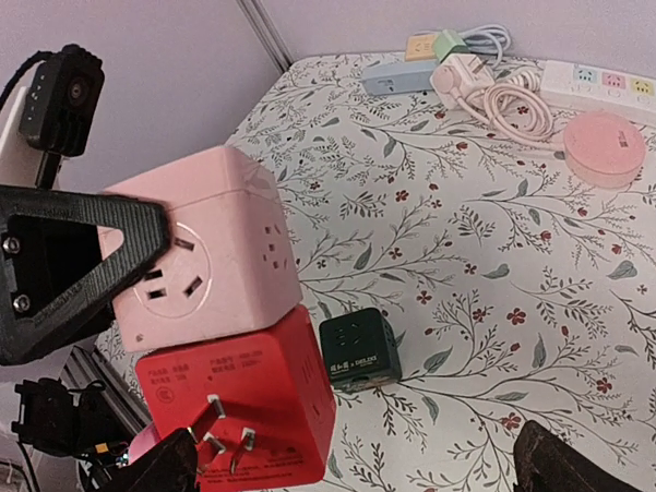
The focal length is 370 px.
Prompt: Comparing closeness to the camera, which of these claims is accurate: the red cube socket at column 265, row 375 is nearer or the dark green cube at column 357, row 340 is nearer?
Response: the red cube socket is nearer

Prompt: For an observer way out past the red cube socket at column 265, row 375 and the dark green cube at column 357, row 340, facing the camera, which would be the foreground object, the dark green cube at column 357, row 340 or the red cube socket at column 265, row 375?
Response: the dark green cube

